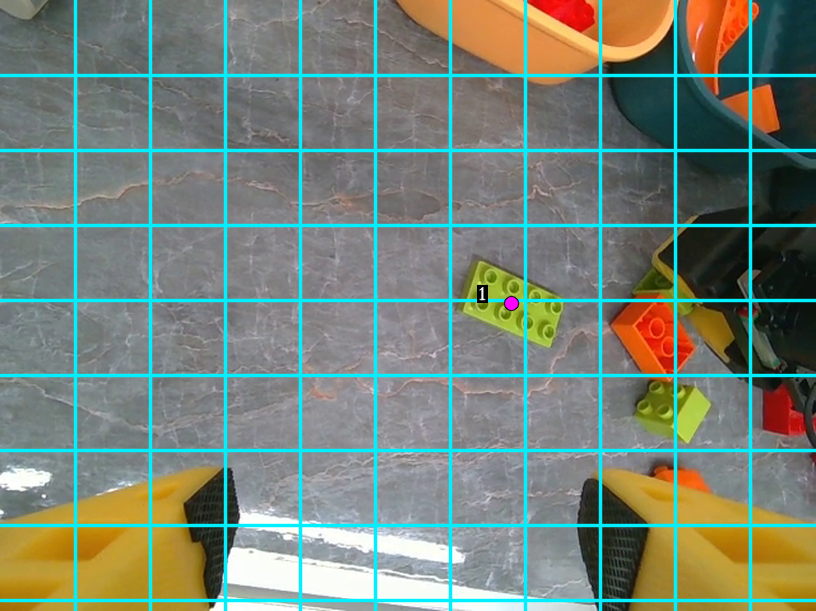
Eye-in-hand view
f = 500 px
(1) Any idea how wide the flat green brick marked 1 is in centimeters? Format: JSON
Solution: {"estimate_cm": 3.2}
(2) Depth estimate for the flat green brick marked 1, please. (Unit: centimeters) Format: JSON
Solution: {"estimate_cm": 29.2}
